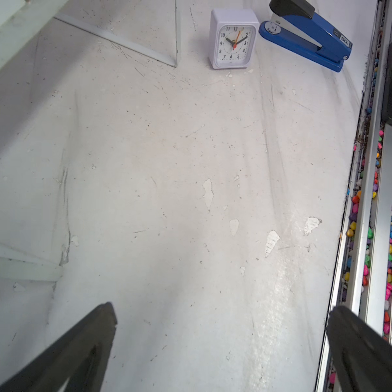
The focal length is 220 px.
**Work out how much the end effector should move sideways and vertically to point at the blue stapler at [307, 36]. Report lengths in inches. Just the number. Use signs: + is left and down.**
-5.4, -5.5

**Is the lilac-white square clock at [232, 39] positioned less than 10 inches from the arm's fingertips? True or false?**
false

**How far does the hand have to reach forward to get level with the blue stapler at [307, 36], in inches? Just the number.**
14.6

